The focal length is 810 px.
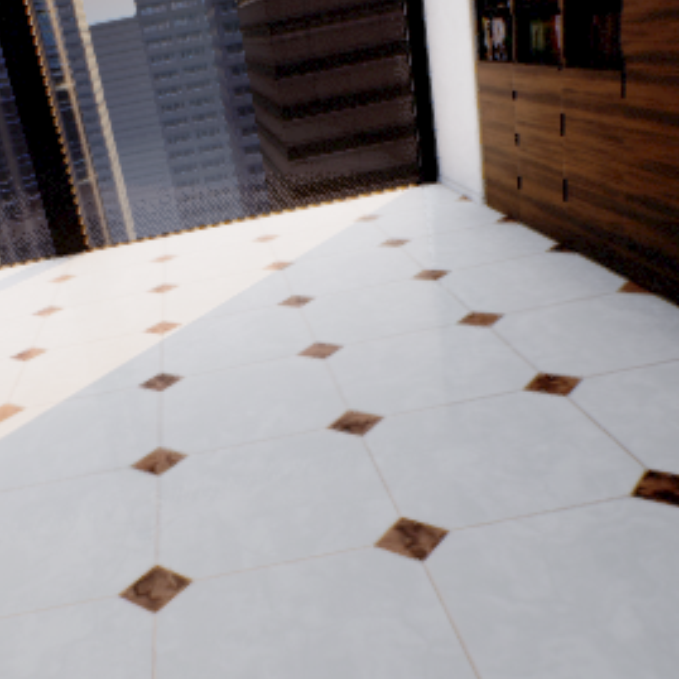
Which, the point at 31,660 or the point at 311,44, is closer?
the point at 31,660

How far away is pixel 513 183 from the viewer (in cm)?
516

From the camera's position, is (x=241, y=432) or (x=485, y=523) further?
(x=241, y=432)

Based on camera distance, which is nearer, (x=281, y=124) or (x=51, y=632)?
(x=51, y=632)

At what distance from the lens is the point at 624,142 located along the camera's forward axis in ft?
12.5

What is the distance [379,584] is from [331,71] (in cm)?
6209

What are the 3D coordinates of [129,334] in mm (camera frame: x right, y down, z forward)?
(-1171, -28, 4313)

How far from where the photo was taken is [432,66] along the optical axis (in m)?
6.25

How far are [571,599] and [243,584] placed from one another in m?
0.85

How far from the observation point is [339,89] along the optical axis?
61.3 m

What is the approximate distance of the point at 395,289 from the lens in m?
4.42

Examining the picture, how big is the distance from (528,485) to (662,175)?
1.69 meters

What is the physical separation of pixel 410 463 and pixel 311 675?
96 centimetres

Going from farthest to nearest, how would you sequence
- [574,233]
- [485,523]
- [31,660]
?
[574,233] → [485,523] → [31,660]

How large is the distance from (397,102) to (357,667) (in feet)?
209

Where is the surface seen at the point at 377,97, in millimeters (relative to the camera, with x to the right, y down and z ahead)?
(2392, -18336, 62116)

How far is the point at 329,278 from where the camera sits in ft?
15.5

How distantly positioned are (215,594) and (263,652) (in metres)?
0.28

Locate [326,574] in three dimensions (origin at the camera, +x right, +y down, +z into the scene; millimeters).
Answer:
(-51, 653, 2270)

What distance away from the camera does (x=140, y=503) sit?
2.71m

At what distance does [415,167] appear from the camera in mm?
64631

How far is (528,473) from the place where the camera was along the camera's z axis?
8.65 feet

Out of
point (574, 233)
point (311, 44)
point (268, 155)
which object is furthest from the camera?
point (268, 155)
